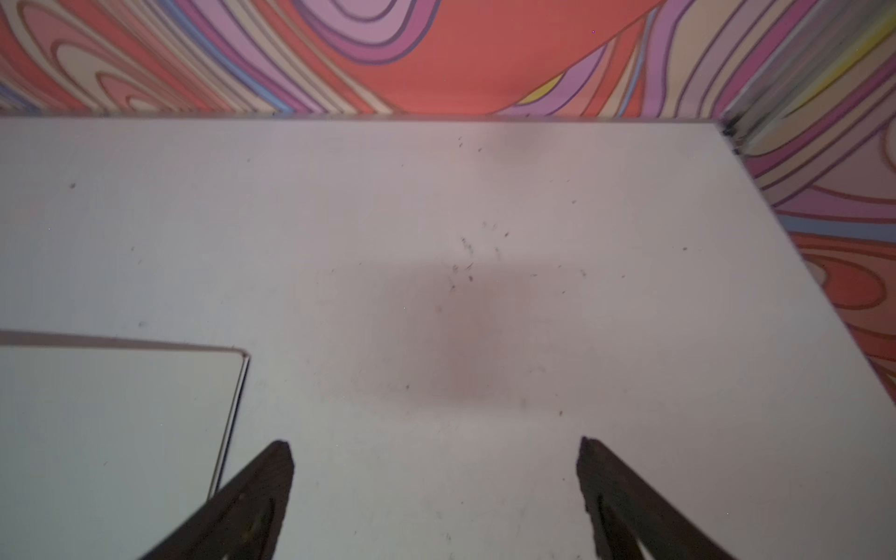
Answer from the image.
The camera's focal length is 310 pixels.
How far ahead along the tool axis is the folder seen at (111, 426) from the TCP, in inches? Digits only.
3.2
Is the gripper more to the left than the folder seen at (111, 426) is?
no
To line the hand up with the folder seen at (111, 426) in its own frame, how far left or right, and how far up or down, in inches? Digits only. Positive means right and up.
[-8.1, -3.3]
